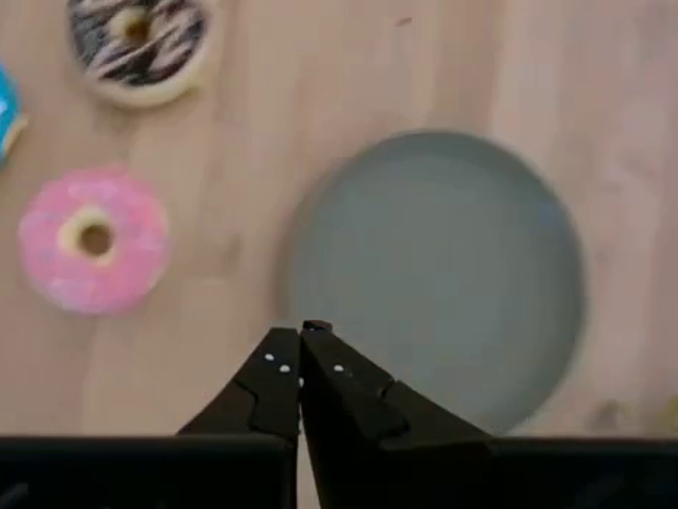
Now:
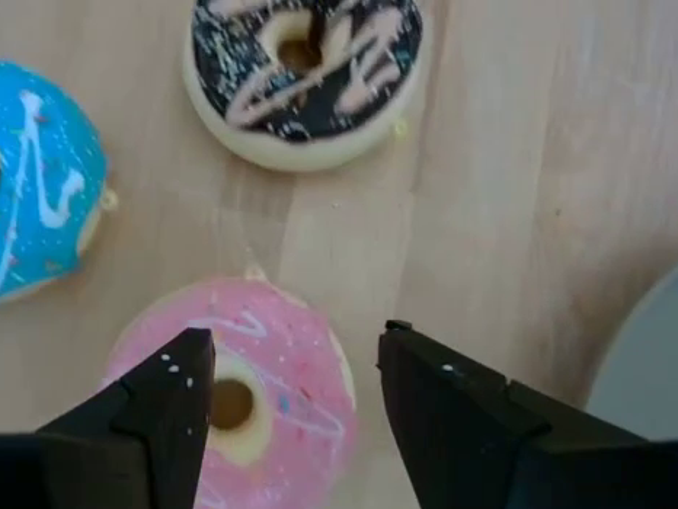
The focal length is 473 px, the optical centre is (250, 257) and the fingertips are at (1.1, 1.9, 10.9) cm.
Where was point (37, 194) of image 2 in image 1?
out of view
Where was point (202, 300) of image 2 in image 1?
[78, 177]
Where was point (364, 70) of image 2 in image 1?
[172, 42]
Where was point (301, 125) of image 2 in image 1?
[138, 75]
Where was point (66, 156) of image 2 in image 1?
out of view
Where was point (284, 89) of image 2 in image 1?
[127, 53]
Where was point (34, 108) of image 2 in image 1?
out of view
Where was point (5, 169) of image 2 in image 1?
out of view
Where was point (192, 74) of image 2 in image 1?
[70, 47]
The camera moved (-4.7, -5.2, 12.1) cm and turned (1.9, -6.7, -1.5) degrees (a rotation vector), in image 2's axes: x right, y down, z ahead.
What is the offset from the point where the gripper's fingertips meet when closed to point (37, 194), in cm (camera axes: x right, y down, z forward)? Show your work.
In image 1: out of view, so can't triangulate
Estimated depth ≈ 14.6 cm
Right of the camera = (x - centre x) × depth / focal length = (37 - 250) × 14.6 / 473 = -6.6 cm
Down from the camera = (y - centre y) × depth / focal length = (194 - 257) × 14.6 / 473 = -1.9 cm
Offset = (right, down, depth) - fingertips = (-6.6, -1.9, 14.6) - (1.1, 1.9, 10.9) = (-7.7, -3.8, 3.7) cm
Between the fingers? no
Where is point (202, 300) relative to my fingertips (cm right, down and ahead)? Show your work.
In image 1: (78, 177)
Lens distortion: small
With the camera's turn undone = (78, 177) rotated by (-1.9, 6.7, 1.5) degrees = (141, 192)
Parallax in y = 192 - 300 = -108 px
Pixels from centre = 192 - 257 = -65 px
Depth = (focal length × move down - pixels from centre × move ahead) / parallax = (473 × (-5.2) - (-65) × 12.1) / (-108) = (-2459.6 - (-786.5)) / (-108) = -1673.1 / (-108) = 15.5 cm
Right of the camera = (x - centre x) × depth / focal length = (202 - 250) × 15.5 / 473 = -1.6 cm
Down from the camera = (y - centre y) × depth / focal length = (300 - 257) × 15.5 / 473 = 1.4 cm
Offset = (right, down, depth) - fingertips = (-1.6, 1.4, 15.5) - (1.1, 1.9, 10.9) = (-2.7, -0.5, 4.6) cm
Between the fingers? no
